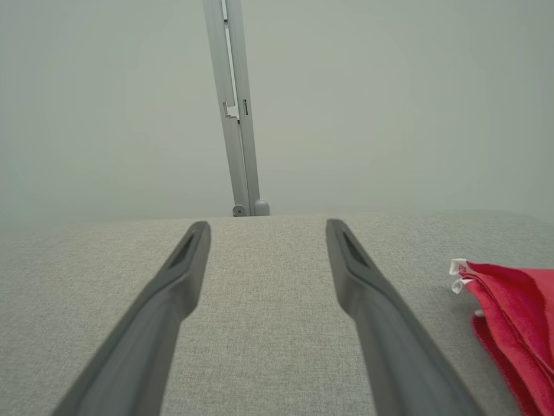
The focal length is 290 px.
**Determine the distance from pixel 323,268 to pixel 0,135. In metres, please. Format: JSON**
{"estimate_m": 0.907}

**Who's closer to the camera, pixel 323,268 or pixel 167,320? Format: JSON**
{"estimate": "pixel 167,320"}

**Tell which is farther away: pixel 0,135 or pixel 187,309. Format: JSON**
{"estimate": "pixel 0,135"}

